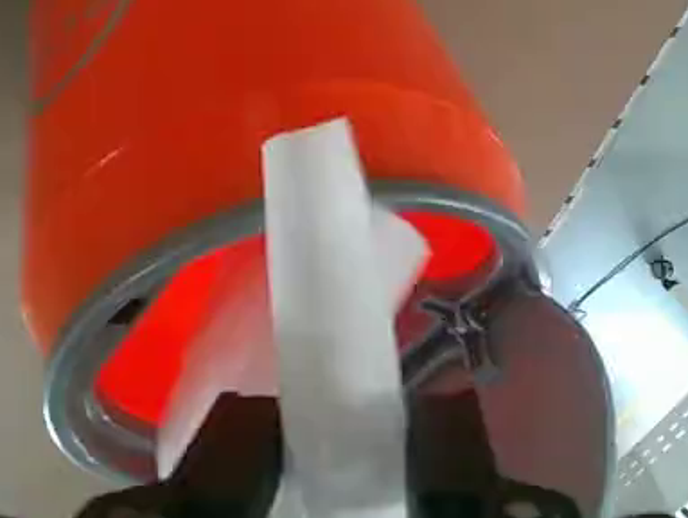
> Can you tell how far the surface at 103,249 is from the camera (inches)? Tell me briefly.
From the lens, the surface at 103,249 is about 7.3 in away.
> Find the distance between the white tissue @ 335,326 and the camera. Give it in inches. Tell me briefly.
The distance from the camera to the white tissue @ 335,326 is 5.6 in.
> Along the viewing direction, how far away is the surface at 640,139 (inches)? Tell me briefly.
Measured from the camera, the surface at 640,139 is 67.5 in away.
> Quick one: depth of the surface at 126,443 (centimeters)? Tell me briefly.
The depth of the surface at 126,443 is 24.7 cm.
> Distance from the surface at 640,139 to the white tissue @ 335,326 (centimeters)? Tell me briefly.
The distance separating the white tissue @ 335,326 and the surface at 640,139 is roughly 177.6 cm.
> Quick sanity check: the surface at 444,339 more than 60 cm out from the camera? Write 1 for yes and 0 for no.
0
